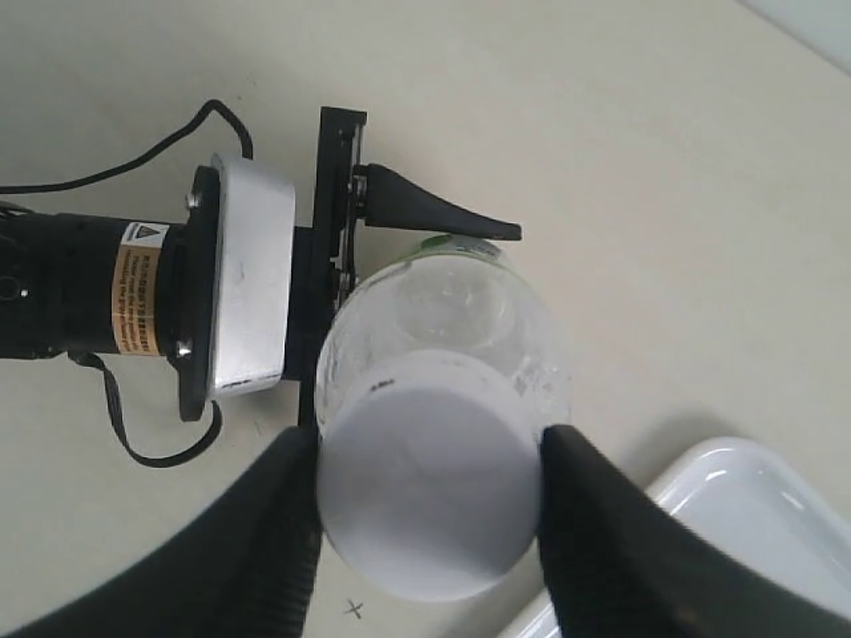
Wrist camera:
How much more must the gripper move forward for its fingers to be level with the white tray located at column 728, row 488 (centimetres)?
15.4cm from the fingertips.
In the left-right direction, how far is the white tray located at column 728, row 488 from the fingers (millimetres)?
Looks like 142mm right.
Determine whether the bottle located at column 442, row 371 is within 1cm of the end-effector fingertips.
No.
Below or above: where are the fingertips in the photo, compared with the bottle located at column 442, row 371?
In the photo, the fingertips are below the bottle located at column 442, row 371.
